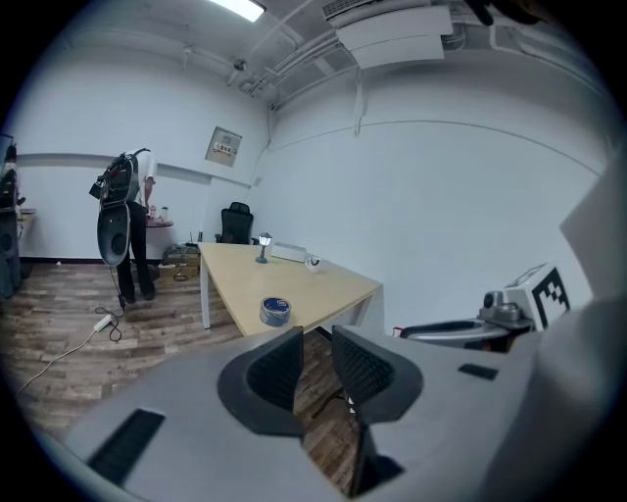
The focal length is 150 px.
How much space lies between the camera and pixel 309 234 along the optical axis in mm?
1541

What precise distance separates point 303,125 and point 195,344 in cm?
270.1

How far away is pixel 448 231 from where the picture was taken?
0.767 m

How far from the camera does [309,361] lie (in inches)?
40.63

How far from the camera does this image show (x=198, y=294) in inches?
55.71

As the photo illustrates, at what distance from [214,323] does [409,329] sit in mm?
1529

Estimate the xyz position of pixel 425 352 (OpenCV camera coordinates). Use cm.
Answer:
(5.2, 4.8, 5.2)

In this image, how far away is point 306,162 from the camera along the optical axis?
1616 mm

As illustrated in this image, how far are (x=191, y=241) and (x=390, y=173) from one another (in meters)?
2.644

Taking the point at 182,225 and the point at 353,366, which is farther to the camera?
the point at 182,225

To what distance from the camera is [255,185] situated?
231.8cm

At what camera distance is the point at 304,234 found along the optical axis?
5.212 feet

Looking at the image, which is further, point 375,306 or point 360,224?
point 360,224

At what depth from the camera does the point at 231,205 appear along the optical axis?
2.046 meters

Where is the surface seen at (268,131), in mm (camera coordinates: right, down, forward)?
(-826, -2146, 2173)

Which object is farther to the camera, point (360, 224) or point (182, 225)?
point (182, 225)

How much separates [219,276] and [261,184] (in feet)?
7.080
